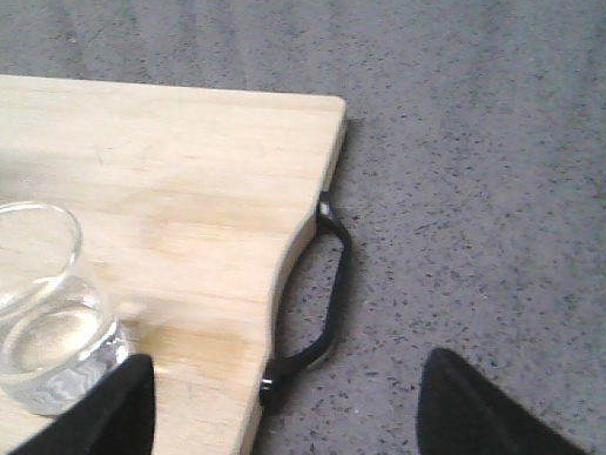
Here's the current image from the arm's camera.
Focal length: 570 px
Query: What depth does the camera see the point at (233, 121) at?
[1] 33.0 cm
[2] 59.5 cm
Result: 1
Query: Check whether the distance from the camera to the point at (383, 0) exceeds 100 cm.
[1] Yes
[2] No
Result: 2
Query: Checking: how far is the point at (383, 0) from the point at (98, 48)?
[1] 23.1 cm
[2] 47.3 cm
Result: 1
